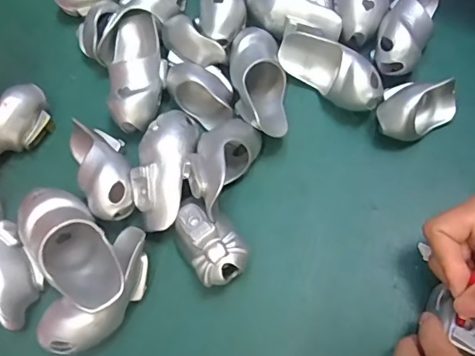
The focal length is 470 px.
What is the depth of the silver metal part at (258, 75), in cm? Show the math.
Edges: (249, 27), (271, 137)
Real size ≈ 8.0 cm
Apparent size = √((271 - 249)² + (137 - 27)²) = 112 px
Distance = focal length · real size / apparent size = 470 · 8.0 / 112 = 33.6 cm
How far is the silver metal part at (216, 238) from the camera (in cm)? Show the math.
Edges: (183, 203), (234, 280)
Real size ≈ 5.6 cm
Apparent size = √((234 - 183)² + (280 - 203)²) = 92 px
Distance = focal length · real size / apparent size = 470 · 5.6 / 92 = 28.6 cm
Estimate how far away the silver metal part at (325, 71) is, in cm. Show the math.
Edges: (280, 42), (382, 100)
Real size ≈ 8.4 cm
Apparent size = √((382 - 280)² + (100 - 42)²) = 117 px
Distance = focal length · real size / apparent size = 470 · 8.4 / 117 = 33.7 cm
